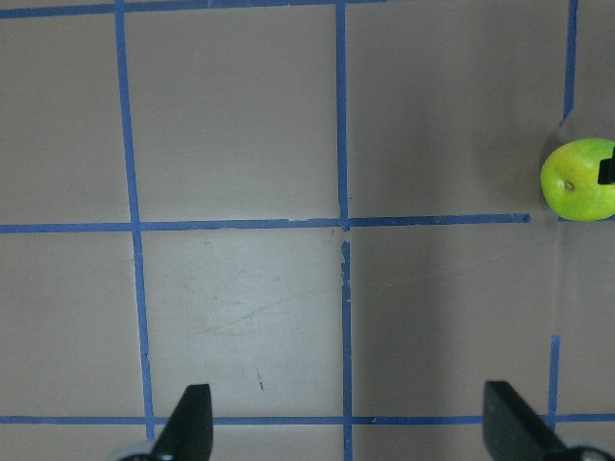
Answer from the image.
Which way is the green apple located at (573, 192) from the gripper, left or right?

I'm going with right.

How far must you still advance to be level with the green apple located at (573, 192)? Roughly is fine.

11 in from the fingertips.

